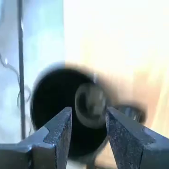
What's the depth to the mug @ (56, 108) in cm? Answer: 22.1
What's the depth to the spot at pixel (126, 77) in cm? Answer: 22.4
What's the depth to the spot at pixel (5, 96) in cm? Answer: 176.5
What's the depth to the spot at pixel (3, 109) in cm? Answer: 178.4
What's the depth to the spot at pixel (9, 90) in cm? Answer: 173.6
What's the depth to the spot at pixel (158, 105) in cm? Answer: 20.6
